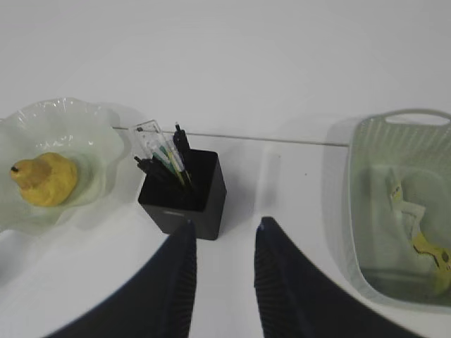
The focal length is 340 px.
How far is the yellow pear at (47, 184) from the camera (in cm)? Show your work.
True span ≈ 6.7 cm
Opposite edges: (39, 156), (54, 205)
Apparent span = √((54 − 39)² + (205 − 156)²) = 51 px
Depth = focal length × true span ÷ apparent span = 340 × 6.7 ÷ 51 = 44.7 cm
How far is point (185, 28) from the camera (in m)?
0.656
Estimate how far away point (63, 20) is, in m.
0.714
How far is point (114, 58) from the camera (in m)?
0.636
